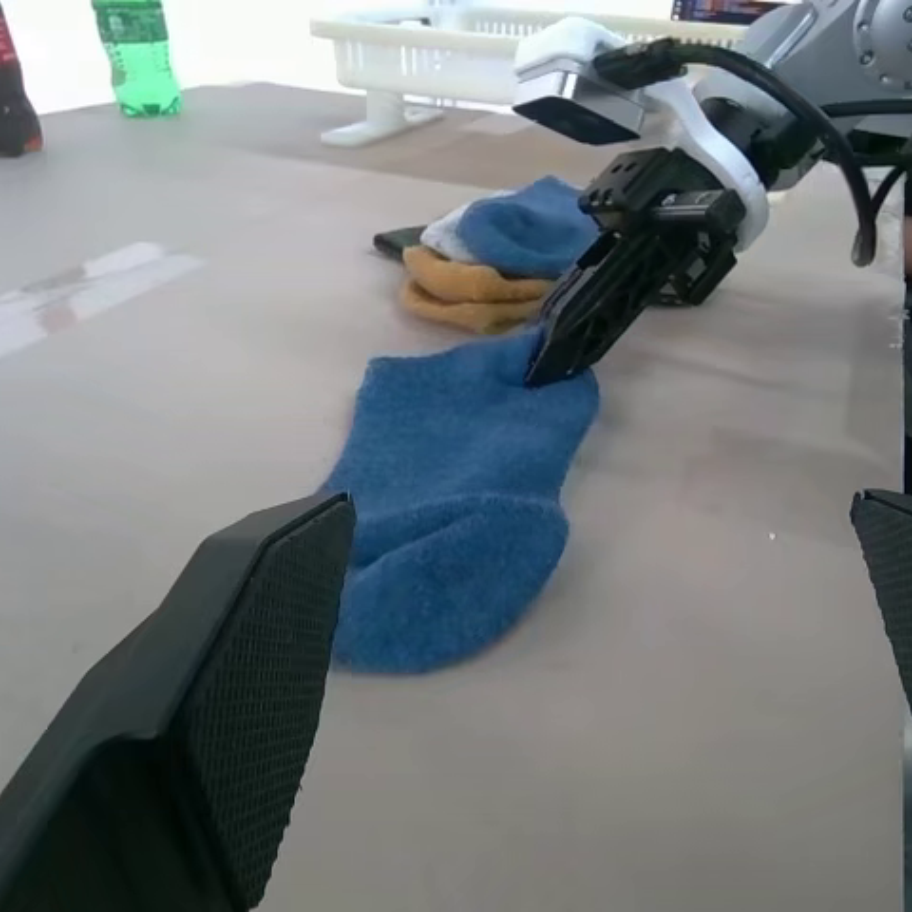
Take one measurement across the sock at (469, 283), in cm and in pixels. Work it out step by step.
True size ≈ 6.2 cm
Edges: (405, 266), (528, 300)
Size in the image = √((528 - 405)² + (300 - 266)²) = 128 px
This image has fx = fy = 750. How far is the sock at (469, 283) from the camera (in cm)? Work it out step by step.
Depth = focal length × true size / size in the image = 750 × 6.2 / 128 = 36.3 cm
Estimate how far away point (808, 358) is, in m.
0.336
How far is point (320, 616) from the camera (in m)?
0.087
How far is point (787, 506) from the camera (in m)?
0.249
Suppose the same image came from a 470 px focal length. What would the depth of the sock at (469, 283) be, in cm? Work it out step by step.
Depth = focal length × true size / size in the image = 470 × 6.2 / 128 = 22.8 cm
